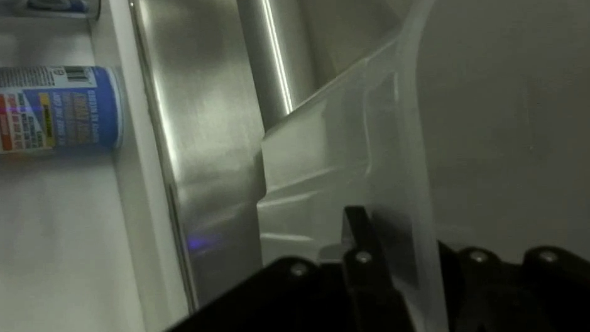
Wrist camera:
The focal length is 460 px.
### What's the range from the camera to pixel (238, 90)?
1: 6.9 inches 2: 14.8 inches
2

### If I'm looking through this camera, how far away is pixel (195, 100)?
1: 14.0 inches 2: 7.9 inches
1

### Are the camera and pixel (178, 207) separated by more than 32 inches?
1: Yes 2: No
2

